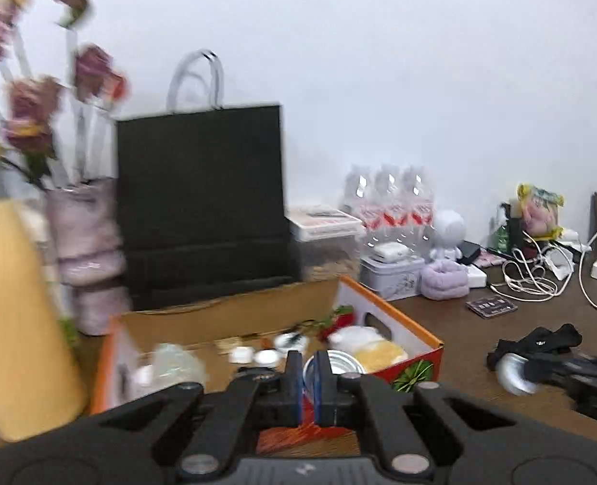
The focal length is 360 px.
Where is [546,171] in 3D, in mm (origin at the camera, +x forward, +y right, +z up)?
(789, 669, 211)

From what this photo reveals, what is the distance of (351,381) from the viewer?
0.102m

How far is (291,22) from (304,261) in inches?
16.68

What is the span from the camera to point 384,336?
410mm

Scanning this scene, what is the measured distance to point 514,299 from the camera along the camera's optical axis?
550mm

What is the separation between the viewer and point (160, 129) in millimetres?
458

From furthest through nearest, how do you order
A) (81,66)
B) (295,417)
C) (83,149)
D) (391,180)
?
1. (391,180)
2. (83,149)
3. (81,66)
4. (295,417)

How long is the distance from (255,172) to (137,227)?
187mm

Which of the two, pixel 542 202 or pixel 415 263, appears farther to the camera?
pixel 542 202

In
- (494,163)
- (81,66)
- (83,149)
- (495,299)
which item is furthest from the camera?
(494,163)

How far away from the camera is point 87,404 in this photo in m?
0.334

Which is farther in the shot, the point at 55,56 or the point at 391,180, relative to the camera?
the point at 391,180

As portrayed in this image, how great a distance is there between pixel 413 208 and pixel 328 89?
0.903 ft

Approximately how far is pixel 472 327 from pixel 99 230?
56.5 centimetres

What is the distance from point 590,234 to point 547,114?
471 mm

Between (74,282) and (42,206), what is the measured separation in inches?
4.88

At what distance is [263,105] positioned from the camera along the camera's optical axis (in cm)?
47.8

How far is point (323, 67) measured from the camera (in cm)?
58.6

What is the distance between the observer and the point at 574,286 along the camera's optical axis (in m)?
0.585

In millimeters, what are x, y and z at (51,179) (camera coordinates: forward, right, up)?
(418, -353, 99)

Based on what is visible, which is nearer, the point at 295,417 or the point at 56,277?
the point at 295,417

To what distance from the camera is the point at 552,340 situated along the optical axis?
36.9 cm

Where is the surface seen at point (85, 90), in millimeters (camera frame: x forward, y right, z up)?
(351, -258, 192)
